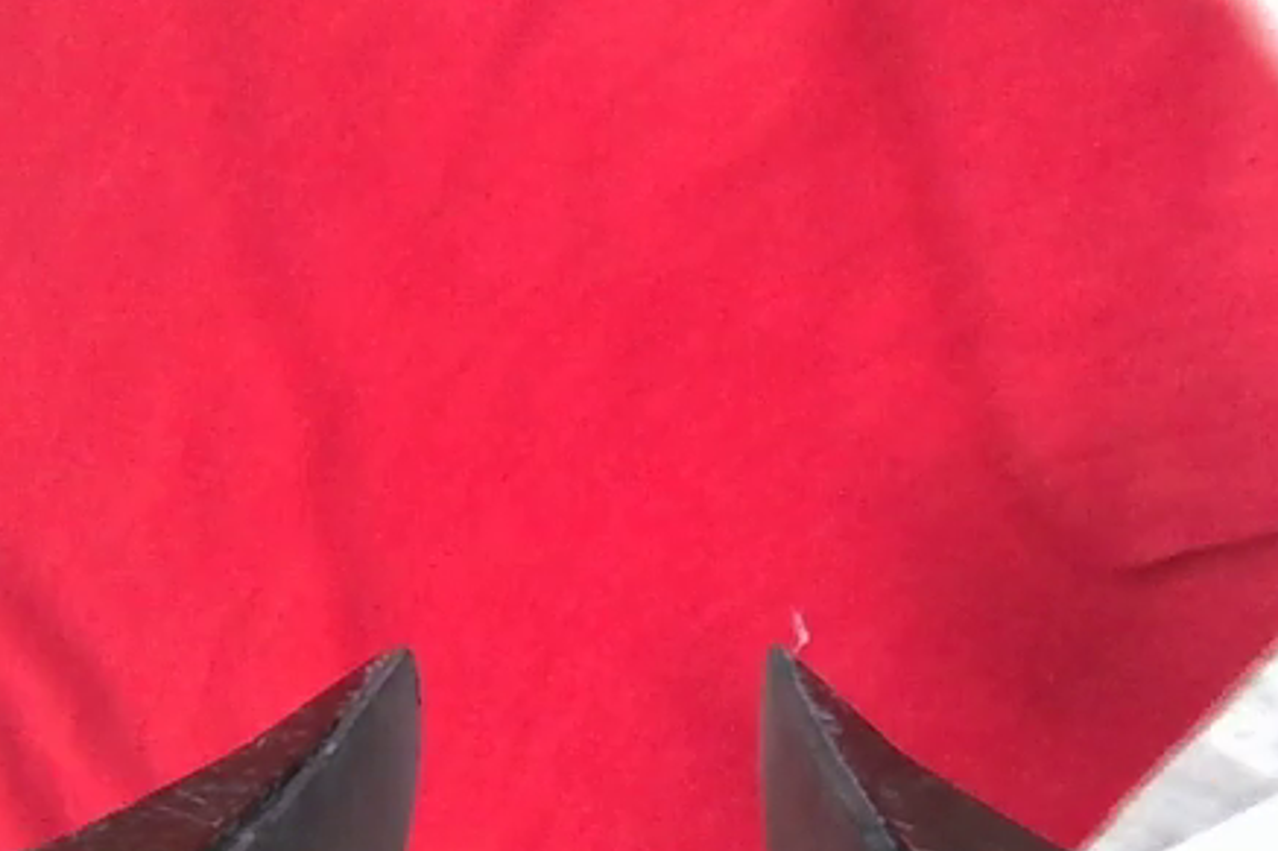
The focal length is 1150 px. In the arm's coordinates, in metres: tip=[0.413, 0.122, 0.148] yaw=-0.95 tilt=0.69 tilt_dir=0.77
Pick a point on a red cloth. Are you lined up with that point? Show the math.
Red cloth: at (235, 267)
Going straight down, the gripper lands at: (677, 508)
Error right in the picture ≈ -0.109 m
Error up in the picture ≈ 0.058 m
Picture right, in the arm's axes = (cos(yaw), sin(yaw)) = (cos(-0.95), sin(-0.95)) = (0.582, -0.813)
Picture up, in the arm's axes = (-sin(yaw), cos(yaw)) = (0.813, 0.582)
Move = error right · picture right + error up · picture up = -0.109 · (0.582, -0.813) + 0.058 · (0.813, 0.582) = (-0.016, 0.122) m
New position = tip + move = (0.413, 0.122) + (-0.016, 0.122) = (0.397, 0.244) m
Length of the move = √((-0.016)² + 0.122²) = 0.123 m
Lined up (within 0.02 m)? 0.123 ≥ 0.02, so no
